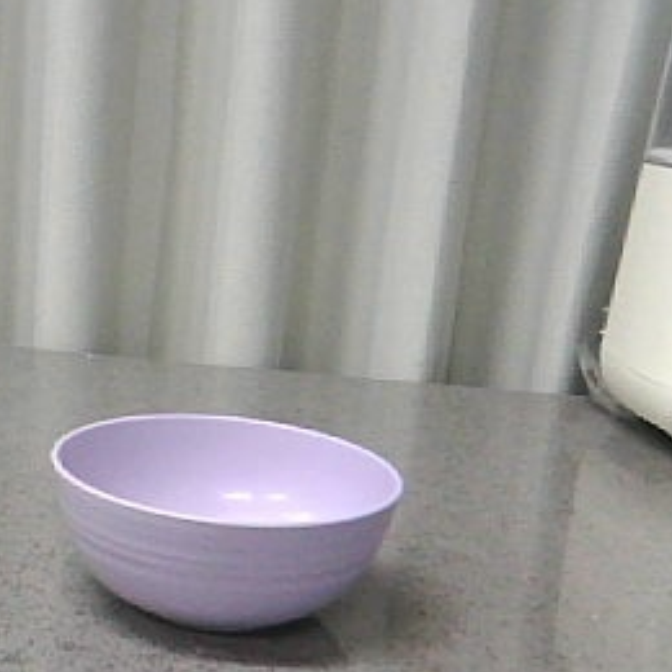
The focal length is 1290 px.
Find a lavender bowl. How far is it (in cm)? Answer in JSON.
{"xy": [213, 487], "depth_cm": 54.8}
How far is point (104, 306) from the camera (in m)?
0.923
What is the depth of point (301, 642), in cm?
47.9
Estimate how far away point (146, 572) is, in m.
0.448
